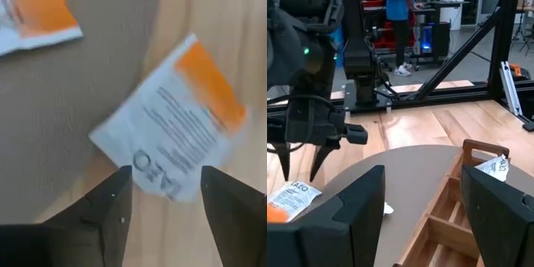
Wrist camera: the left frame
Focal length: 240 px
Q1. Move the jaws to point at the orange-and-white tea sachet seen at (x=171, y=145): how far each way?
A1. right 3 millimeters, up 2 millimeters

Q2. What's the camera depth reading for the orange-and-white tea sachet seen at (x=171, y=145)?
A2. ~137 millimeters

